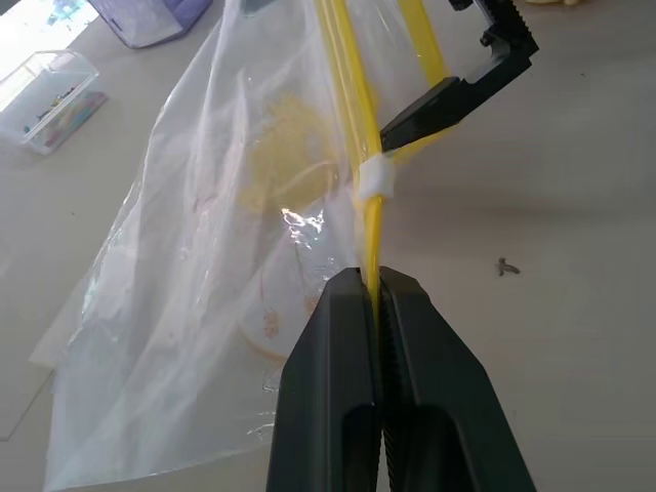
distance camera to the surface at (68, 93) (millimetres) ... 448
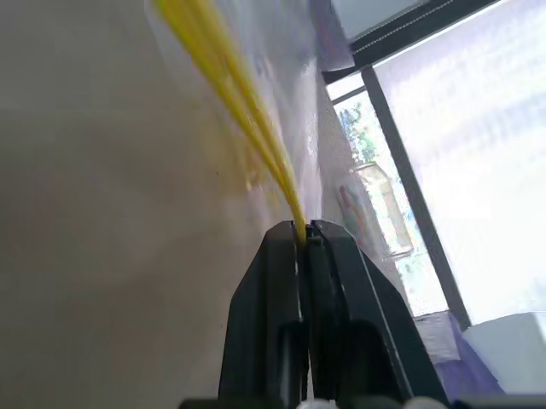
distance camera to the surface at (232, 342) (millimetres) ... 61
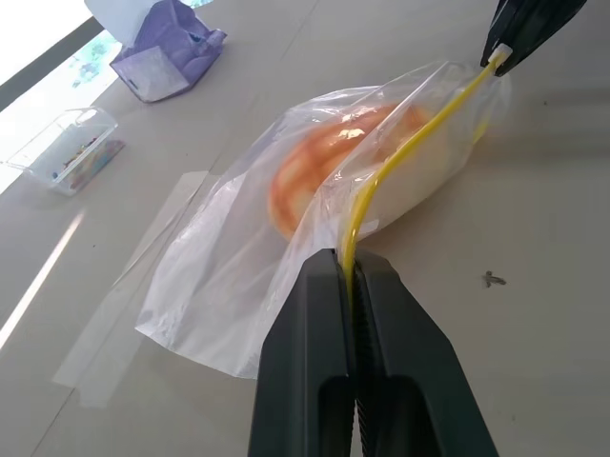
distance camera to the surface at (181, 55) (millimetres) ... 419
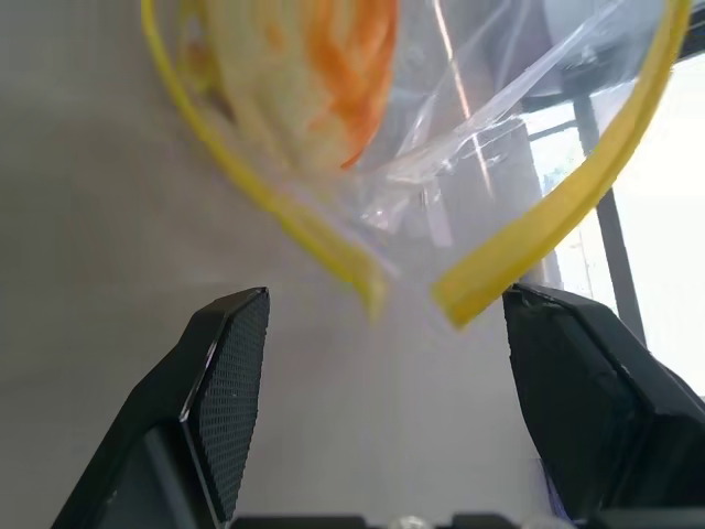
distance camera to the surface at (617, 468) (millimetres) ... 62
